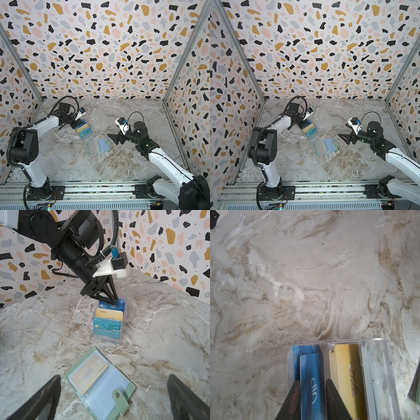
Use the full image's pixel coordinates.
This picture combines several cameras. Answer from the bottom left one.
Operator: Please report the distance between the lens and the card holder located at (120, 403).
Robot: 24.5 cm
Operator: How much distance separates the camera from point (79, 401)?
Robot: 27.8 cm
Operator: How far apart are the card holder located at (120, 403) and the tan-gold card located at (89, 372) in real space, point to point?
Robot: 10.3 cm
